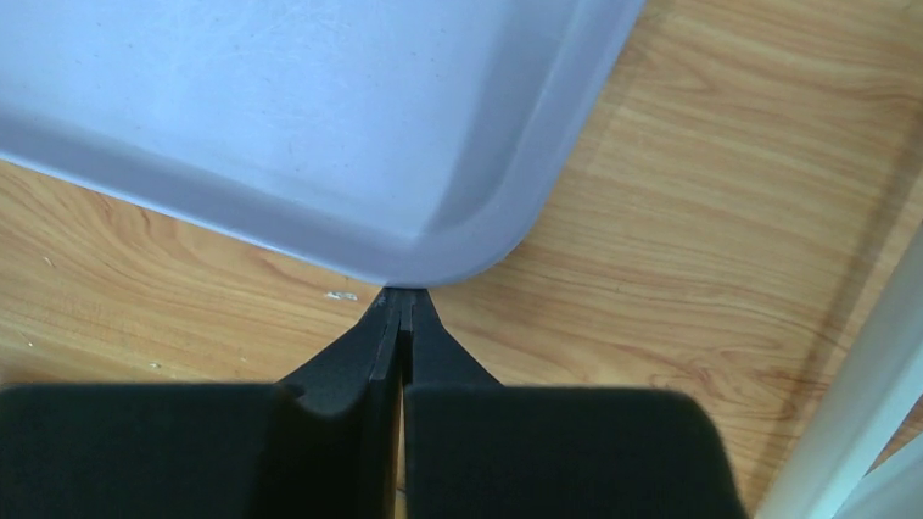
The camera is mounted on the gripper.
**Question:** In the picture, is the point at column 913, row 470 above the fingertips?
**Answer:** no

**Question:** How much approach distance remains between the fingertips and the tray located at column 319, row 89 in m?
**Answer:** about 0.026m

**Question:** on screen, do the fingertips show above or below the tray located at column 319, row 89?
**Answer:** below

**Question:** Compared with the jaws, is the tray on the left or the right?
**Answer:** left

